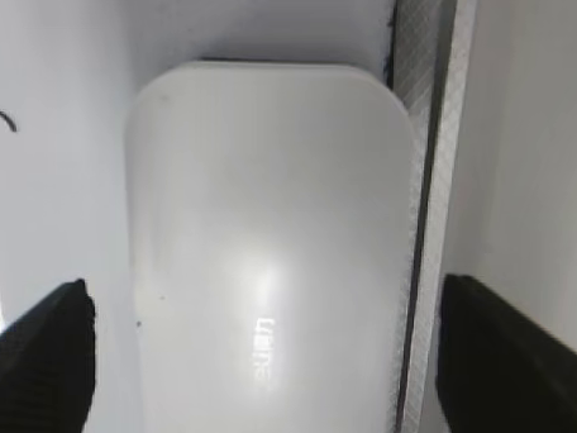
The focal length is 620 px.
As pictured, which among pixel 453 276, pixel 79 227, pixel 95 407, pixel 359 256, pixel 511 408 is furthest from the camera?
pixel 95 407

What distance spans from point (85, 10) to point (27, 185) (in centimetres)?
5.1

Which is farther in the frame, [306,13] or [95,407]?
[95,407]

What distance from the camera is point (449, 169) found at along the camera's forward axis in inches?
6.04

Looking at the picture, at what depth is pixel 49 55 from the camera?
148 mm

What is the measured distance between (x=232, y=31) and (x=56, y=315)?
0.077m

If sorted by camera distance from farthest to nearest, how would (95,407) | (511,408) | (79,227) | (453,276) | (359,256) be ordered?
1. (95,407)
2. (79,227)
3. (359,256)
4. (453,276)
5. (511,408)

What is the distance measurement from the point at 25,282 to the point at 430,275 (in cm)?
11.6

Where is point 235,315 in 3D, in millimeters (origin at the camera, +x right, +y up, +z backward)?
(-12, -23, -145)

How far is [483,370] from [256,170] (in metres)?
0.059

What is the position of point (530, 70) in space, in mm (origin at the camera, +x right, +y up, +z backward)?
(59, 36, -153)

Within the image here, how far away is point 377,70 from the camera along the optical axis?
0.479ft

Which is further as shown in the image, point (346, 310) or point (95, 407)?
point (95, 407)

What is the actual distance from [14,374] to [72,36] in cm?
8.9

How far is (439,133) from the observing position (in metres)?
0.150

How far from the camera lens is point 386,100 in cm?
12.7

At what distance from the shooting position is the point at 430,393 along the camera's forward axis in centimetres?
20.4

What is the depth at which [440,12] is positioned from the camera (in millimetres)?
139

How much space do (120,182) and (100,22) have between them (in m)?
0.042

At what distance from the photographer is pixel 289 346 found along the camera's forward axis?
0.148 m

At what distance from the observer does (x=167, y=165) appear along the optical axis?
13.1 centimetres

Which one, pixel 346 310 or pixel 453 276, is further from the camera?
pixel 346 310

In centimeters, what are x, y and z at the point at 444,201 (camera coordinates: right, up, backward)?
(4.0, 0.4, -15.9)
